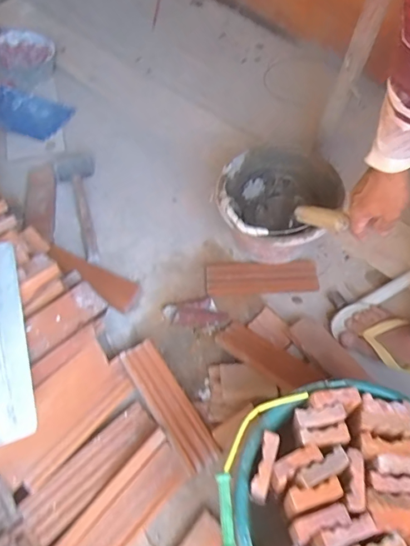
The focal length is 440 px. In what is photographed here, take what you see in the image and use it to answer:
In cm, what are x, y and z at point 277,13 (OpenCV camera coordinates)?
(25.8, -91.7, 146.7)

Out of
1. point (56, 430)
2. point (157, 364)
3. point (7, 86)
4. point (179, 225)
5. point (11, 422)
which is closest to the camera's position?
point (11, 422)

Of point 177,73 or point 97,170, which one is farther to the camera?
point 177,73

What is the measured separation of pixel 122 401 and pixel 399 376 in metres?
0.508

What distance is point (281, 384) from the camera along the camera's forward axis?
79.4cm

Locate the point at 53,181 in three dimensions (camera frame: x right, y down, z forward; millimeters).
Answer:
(-365, -222, 1031)

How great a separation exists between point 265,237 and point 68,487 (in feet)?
1.670

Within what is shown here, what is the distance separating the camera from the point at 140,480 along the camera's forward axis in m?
0.726

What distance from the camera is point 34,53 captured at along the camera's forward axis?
4.008ft

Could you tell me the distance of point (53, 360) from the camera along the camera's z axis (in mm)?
693

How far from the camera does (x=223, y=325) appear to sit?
0.889 m

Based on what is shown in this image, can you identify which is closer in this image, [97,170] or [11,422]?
[11,422]

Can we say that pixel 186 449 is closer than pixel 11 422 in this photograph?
No

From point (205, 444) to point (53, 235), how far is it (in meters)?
0.548

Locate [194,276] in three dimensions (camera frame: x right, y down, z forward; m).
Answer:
(-0.022, 0.007, 0.960)

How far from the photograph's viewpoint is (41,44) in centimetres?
123.2

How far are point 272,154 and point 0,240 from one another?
0.567 meters

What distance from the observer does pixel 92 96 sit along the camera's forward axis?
121.0cm

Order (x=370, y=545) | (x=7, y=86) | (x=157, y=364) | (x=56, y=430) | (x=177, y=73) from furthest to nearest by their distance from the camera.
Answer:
(x=177, y=73), (x=7, y=86), (x=157, y=364), (x=56, y=430), (x=370, y=545)

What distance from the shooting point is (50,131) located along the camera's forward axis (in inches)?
44.52

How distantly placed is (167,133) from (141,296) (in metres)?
0.494

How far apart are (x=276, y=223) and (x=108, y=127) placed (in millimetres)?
563

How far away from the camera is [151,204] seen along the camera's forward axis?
104.7cm
